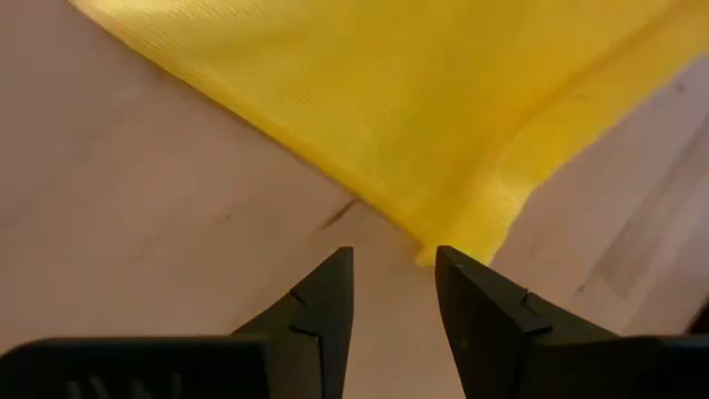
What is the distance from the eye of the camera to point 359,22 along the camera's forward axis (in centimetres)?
17.1

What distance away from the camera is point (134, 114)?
15.0 cm

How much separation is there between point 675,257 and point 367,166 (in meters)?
0.22

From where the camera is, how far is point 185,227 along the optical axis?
157mm

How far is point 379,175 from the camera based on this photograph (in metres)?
0.18

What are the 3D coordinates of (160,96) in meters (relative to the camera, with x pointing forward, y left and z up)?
(0.152, 0.085, 0.045)

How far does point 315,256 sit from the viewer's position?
17.3cm

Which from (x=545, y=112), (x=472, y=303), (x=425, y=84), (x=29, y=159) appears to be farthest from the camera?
(x=545, y=112)

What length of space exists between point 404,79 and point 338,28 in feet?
0.13

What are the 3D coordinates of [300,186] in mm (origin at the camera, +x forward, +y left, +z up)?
(170, 27, 8)

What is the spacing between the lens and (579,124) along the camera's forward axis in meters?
0.21

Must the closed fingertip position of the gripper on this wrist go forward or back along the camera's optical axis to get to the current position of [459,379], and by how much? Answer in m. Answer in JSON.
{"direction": "back", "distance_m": 0.034}

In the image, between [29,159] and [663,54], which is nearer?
[29,159]

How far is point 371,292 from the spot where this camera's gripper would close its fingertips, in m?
0.08

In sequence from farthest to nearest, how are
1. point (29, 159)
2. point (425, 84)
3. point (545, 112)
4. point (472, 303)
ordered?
point (545, 112), point (425, 84), point (29, 159), point (472, 303)

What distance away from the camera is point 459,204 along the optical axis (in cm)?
18.8

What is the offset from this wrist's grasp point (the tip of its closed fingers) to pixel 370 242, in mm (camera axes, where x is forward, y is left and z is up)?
(70, 4, -1)

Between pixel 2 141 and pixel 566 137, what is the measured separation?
0.27m

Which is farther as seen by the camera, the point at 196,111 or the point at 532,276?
the point at 532,276

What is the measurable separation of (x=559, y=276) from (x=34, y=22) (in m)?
0.28

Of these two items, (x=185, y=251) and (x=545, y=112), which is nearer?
(x=185, y=251)

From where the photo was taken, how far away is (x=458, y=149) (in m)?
0.19

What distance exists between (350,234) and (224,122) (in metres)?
0.08

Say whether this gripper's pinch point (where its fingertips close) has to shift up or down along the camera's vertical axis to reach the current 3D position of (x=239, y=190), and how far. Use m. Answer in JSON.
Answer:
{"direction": "up", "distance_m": 0.025}

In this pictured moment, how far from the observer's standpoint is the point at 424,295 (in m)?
0.19

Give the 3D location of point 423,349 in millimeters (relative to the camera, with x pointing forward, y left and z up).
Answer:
(191, -35, -78)

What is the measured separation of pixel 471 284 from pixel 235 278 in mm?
119
